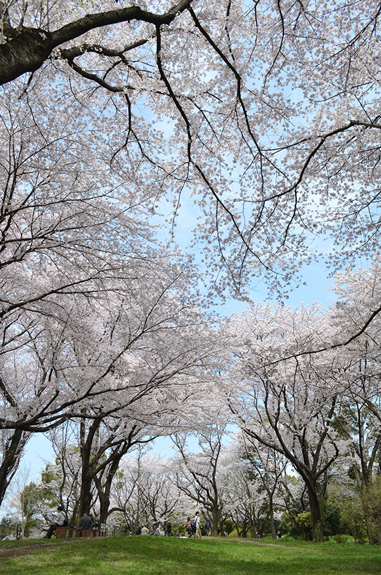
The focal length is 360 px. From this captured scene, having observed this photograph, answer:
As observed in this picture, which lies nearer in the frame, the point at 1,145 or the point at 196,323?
the point at 1,145

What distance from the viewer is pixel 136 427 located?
12273mm

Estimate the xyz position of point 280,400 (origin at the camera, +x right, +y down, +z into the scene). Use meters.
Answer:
(3.50, 4.40, 14.23)

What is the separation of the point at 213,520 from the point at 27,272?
596 inches

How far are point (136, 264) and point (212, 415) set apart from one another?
7624 mm

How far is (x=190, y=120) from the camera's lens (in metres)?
5.36

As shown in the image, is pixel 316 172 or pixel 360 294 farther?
pixel 360 294

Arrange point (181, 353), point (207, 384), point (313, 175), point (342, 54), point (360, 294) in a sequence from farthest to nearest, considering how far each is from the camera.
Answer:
point (360, 294), point (207, 384), point (181, 353), point (313, 175), point (342, 54)

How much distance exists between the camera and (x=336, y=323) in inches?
519

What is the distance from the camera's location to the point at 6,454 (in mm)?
11117

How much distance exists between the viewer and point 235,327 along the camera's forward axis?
1584cm

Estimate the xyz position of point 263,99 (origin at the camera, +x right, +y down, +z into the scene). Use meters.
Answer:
(1.01, -2.62, 5.07)

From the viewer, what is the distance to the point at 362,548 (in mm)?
13180

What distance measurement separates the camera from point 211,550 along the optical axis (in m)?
9.91

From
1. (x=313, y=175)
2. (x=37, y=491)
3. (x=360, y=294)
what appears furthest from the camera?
(x=37, y=491)

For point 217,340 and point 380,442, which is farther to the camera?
point 380,442

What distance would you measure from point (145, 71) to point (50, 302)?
4182 mm

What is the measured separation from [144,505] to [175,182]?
30.9 metres

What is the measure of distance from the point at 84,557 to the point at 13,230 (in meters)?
6.49

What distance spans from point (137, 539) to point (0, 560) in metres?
4.19

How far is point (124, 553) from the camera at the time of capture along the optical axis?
316 inches

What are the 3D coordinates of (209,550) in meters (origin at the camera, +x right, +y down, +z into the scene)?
(0.51, 7.14, 9.89)

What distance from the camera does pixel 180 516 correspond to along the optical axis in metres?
32.4
